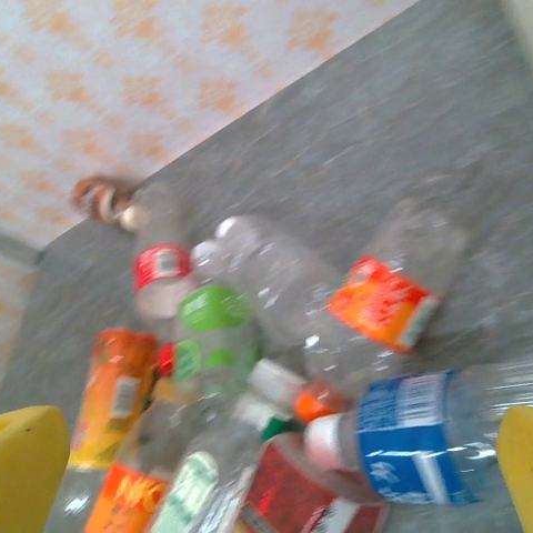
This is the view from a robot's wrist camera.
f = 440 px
Q1. Loading items starting from the right side of the image, is the blue-label bottle at (421, 439) loaded before or after the green-label bottle at (212, 317)?
A1. Before.

Q2. If a tool must reach the blue-label bottle at (421, 439) from the side facing the green-label bottle at (212, 317), is that right or left, from the camera's view?
A2. Left.

Q3. If a depth map placed the blue-label bottle at (421, 439) at the distance where the green-label bottle at (212, 317) really is, would the mapped distance for the blue-label bottle at (421, 439) be too low or too high?
A3. Too high.

